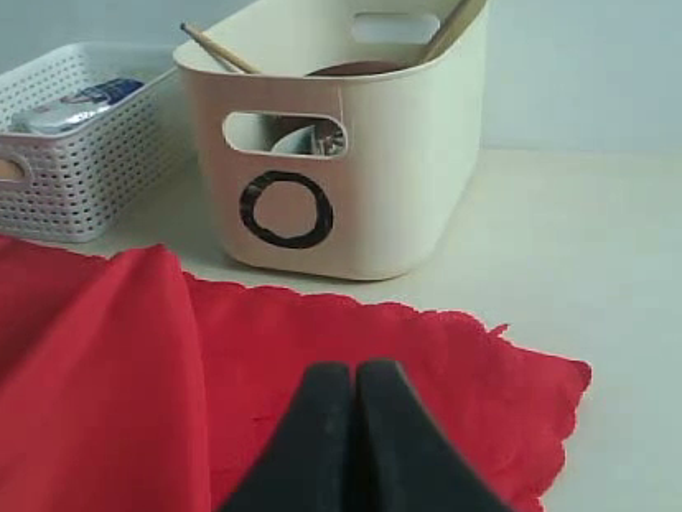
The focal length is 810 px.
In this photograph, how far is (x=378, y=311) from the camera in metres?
0.44

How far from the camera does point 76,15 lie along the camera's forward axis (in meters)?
0.72

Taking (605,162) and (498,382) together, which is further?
(605,162)

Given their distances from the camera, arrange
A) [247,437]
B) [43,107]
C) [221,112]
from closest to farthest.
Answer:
[247,437]
[221,112]
[43,107]

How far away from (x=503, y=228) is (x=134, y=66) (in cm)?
37.4

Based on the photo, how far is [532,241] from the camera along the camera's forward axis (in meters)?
0.53

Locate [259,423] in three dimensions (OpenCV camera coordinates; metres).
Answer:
(-0.037, 0.077, 0.380)

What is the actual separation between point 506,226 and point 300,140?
6.35 inches

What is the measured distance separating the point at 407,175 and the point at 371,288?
7.7 centimetres

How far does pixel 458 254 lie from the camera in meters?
0.53

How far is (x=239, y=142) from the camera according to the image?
1.602 ft

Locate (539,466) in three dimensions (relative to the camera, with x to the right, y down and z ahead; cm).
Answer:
(8.4, 8.9, 35.3)

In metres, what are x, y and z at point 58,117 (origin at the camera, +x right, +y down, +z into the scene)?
(-0.208, -0.102, 0.593)

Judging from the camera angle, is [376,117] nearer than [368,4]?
Yes

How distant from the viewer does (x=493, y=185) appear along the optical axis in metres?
0.60

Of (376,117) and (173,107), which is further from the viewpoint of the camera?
(173,107)

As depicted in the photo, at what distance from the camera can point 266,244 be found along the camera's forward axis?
0.52 metres

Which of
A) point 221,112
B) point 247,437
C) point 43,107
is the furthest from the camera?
point 43,107

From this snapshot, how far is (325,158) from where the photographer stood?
46.1cm

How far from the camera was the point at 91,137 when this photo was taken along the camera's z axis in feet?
1.83

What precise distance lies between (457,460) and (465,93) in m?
0.46

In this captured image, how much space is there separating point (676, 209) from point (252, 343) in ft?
1.02

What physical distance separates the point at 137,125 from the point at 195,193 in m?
0.07
